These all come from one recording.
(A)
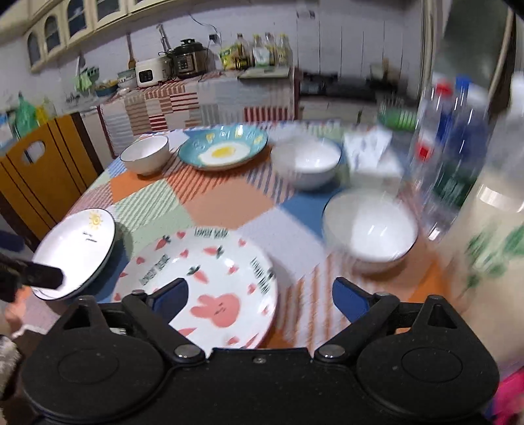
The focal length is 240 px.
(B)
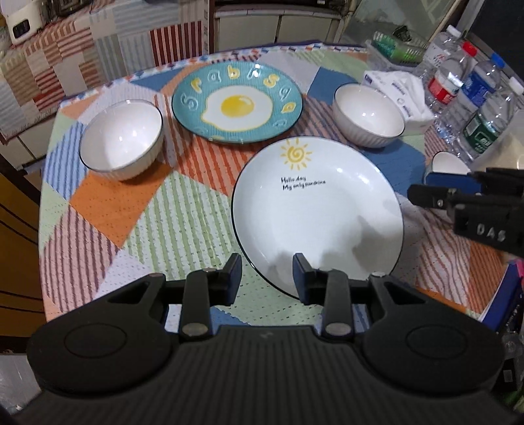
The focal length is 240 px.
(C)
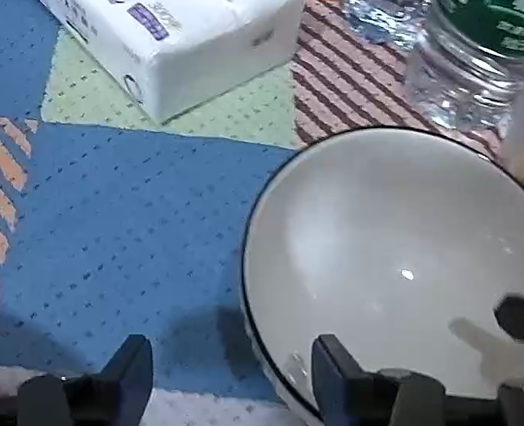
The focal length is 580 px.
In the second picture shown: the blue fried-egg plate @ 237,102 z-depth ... 36.0 cm.
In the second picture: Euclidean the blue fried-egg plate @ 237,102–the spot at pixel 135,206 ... 21.9 cm.
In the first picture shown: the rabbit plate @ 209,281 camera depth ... 29.2 cm.
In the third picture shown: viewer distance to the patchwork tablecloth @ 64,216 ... 23.1 cm.
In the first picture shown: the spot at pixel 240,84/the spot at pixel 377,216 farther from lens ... The spot at pixel 240,84.
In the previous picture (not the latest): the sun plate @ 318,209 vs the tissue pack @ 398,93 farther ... The tissue pack.
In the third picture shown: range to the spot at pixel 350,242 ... 19.8 cm.
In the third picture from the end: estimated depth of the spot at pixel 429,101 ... 31.5 cm.
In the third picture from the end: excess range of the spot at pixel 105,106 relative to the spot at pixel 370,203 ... 102.5 cm.
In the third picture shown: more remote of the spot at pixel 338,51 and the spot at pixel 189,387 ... The spot at pixel 338,51.
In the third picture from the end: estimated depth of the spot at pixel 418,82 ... 108.2 cm.
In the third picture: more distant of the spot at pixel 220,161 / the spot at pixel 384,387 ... The spot at pixel 220,161.
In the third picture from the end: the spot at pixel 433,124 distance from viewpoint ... 29.5 cm.
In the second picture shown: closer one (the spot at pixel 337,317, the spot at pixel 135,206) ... The spot at pixel 337,317.
